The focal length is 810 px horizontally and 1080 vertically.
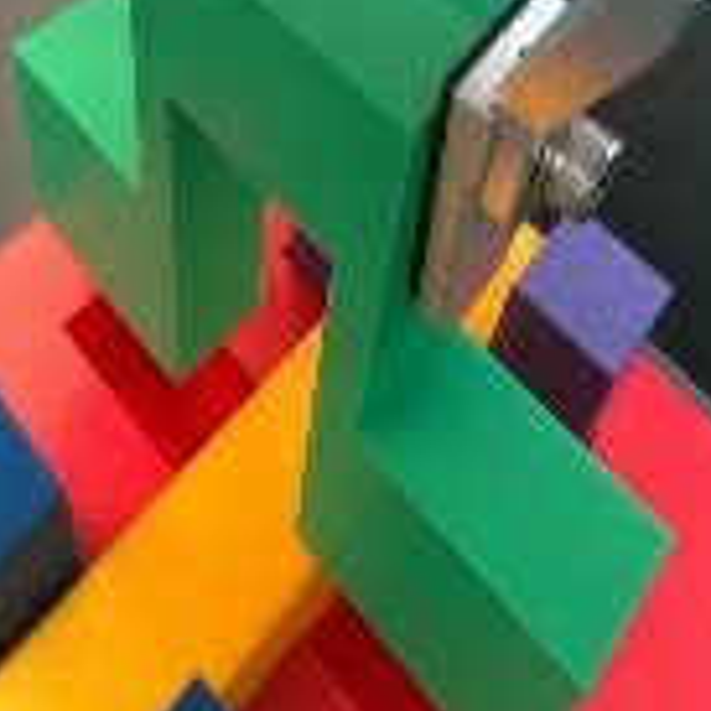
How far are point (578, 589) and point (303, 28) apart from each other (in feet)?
0.269

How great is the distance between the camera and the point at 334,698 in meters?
0.210

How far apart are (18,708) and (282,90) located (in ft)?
0.383

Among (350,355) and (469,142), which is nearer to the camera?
(469,142)

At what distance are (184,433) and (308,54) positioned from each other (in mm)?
189

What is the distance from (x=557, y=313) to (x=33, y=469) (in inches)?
4.97

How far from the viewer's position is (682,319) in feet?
1.112

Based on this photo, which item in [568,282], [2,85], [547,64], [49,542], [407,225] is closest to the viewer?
[547,64]

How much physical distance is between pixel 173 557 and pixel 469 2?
0.118 m

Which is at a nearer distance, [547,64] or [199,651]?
[547,64]

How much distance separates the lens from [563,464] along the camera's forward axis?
151 millimetres

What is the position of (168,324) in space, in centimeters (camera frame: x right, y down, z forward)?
(-4.3, -0.5, 18.3)

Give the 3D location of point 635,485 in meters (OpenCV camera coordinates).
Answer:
(0.083, 0.029, 0.253)

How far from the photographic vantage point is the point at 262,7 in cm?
11.5

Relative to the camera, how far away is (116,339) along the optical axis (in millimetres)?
273

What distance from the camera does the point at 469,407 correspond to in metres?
0.155

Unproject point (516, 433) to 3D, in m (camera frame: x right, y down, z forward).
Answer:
(0.029, 0.011, 0.153)

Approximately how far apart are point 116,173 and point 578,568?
108mm

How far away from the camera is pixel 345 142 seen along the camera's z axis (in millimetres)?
115

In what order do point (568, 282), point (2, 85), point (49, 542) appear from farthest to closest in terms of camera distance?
point (2, 85), point (568, 282), point (49, 542)

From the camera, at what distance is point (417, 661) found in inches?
6.60

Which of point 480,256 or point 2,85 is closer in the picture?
point 480,256

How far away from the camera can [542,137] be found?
0.103m
